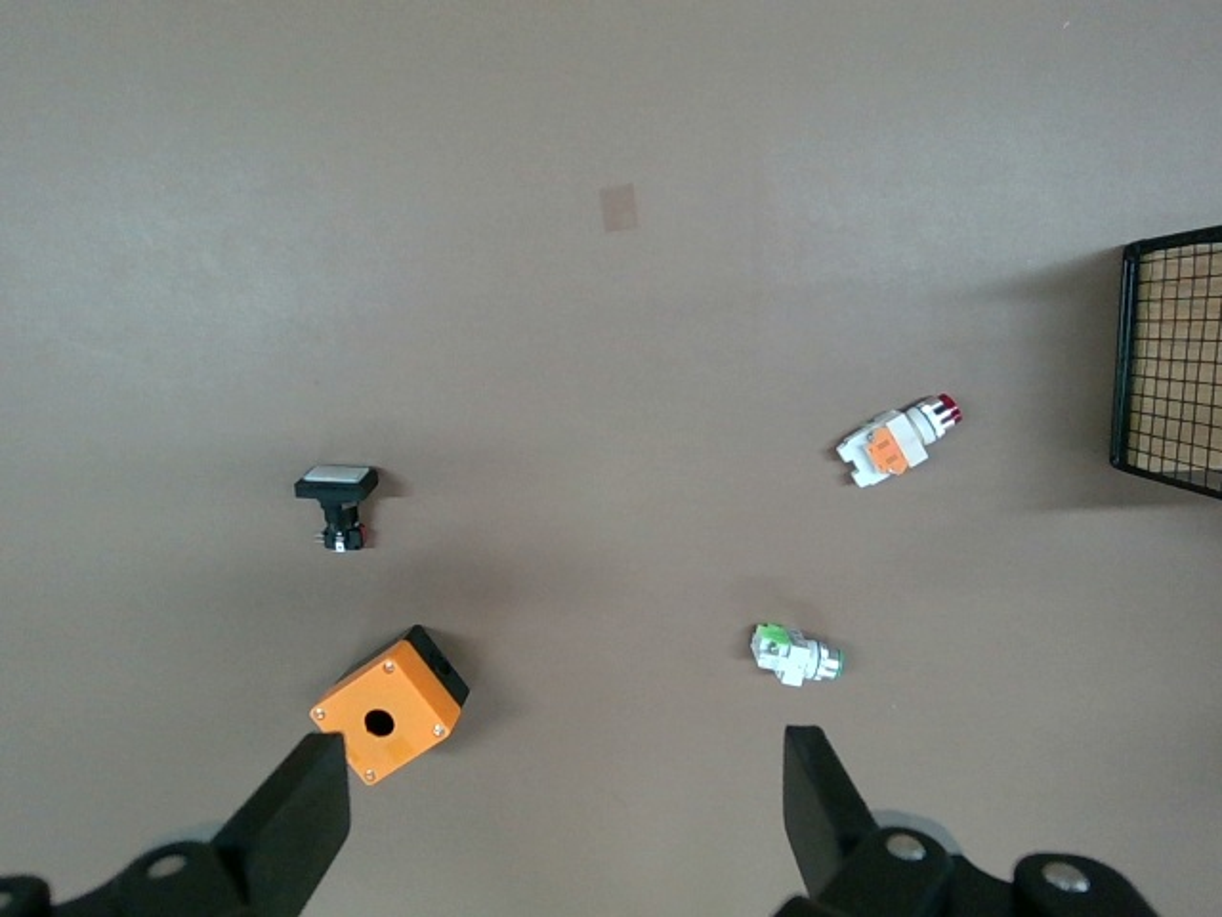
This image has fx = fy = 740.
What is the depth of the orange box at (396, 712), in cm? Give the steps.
Actual span: about 7.5 cm
Endpoints: (360, 664), (425, 750)
Span in the image = sqrt((425 - 360)^2 + (750 - 664)^2) = 108 px
Distance = focal length * actual span / span in the image = 740 * 7.5 / 108 = 51.4 cm
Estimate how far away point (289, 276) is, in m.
0.527
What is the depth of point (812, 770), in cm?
12.9
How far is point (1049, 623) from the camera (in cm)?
55.5
